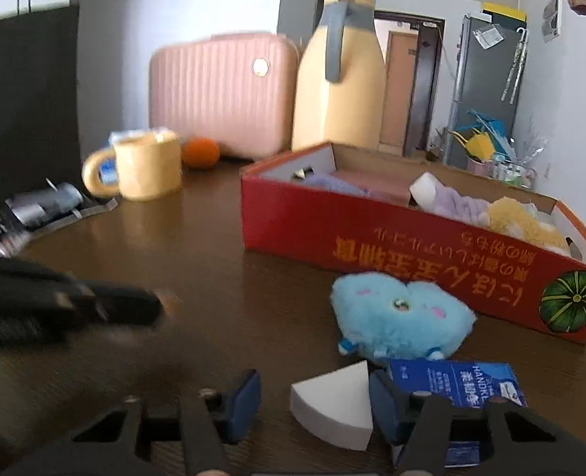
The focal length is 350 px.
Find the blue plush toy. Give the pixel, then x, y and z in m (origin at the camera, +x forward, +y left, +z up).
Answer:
(397,320), at (0.178, -0.056, -0.044)

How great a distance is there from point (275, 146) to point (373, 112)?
0.602 ft

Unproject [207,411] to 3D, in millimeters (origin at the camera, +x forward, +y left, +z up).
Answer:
(89, 25, -49)

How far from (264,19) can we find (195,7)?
2.462 feet

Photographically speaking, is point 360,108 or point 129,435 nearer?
point 129,435

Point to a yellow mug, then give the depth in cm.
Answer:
[147, 168], 43.3 cm

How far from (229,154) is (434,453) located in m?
0.62

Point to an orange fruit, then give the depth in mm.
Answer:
(200,152), 566 mm

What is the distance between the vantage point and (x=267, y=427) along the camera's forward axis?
15.2 cm

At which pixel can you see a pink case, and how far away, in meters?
(222, 93), 0.581 meters

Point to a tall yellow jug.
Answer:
[339,88]

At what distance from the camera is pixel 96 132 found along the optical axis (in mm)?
3624

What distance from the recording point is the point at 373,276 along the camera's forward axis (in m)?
0.22

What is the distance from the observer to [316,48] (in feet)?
1.54

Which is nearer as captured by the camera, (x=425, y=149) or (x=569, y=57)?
(x=569, y=57)

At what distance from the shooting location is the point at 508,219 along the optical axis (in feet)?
0.94

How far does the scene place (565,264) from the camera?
0.20 m

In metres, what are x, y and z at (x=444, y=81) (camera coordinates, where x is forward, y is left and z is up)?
(3.918, -1.903, 2.130)

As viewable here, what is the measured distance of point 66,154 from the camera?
478 millimetres

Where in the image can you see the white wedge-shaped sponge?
[334, 409]

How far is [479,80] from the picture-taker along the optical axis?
2456 millimetres

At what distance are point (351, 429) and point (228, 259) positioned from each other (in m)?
0.20

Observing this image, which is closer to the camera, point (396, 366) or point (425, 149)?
point (396, 366)
